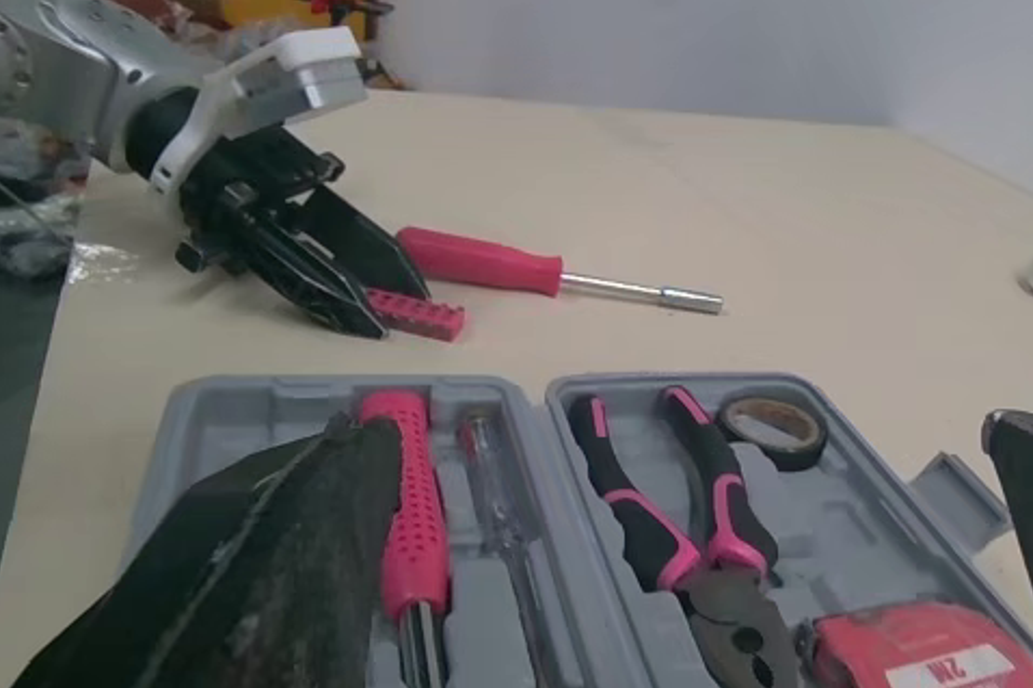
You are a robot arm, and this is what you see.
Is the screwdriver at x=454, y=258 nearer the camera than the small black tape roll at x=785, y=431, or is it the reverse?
The small black tape roll.
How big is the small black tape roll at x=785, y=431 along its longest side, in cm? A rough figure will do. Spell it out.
Four centimetres.
